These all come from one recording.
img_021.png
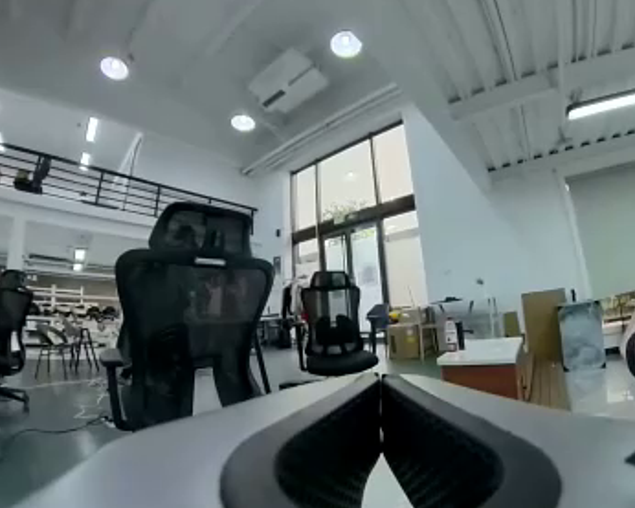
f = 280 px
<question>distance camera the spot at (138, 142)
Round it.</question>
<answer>approximately 5.2 m</answer>
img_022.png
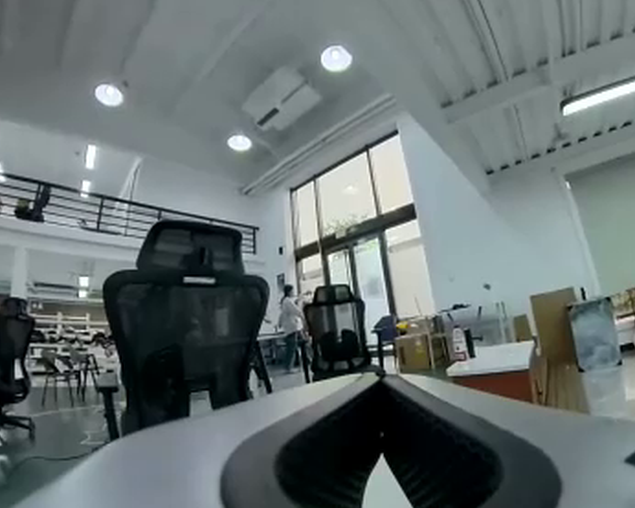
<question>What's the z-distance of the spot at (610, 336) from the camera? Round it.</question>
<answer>approximately 2.0 m</answer>
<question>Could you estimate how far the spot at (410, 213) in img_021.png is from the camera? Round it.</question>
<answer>approximately 4.8 m</answer>
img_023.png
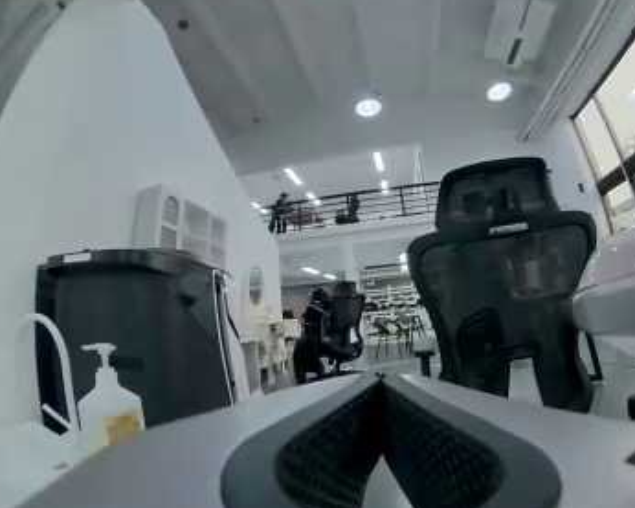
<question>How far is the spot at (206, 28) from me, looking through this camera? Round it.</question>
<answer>approximately 3.9 m</answer>
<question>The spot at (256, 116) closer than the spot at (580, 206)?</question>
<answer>no</answer>
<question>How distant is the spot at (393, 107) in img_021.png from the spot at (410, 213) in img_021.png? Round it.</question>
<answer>approximately 2.1 m</answer>
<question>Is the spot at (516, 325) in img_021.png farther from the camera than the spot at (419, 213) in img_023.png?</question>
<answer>no</answer>
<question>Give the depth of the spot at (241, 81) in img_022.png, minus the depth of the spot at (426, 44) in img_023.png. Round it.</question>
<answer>0.8 m</answer>
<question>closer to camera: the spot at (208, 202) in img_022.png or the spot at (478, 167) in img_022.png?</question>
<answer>the spot at (478, 167) in img_022.png</answer>
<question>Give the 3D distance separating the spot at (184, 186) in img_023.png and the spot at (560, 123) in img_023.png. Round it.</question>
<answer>approximately 6.9 m</answer>
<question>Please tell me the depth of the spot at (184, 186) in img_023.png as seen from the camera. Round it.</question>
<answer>approximately 2.7 m</answer>
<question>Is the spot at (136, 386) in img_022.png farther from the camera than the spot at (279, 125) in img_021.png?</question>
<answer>no</answer>
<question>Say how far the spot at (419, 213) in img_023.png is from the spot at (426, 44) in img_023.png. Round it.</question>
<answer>approximately 3.5 m</answer>
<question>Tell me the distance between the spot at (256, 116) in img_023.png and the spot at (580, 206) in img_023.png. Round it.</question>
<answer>approximately 7.3 m</answer>
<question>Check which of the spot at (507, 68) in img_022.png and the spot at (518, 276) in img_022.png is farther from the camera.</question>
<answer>the spot at (518, 276) in img_022.png</answer>
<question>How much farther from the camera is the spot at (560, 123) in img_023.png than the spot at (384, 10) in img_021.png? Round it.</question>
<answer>2.8 m</answer>
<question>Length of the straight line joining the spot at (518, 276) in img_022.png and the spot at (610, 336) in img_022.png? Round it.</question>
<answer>approximately 1.4 m</answer>
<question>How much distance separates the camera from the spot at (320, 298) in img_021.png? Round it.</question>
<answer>approximately 2.4 m</answer>
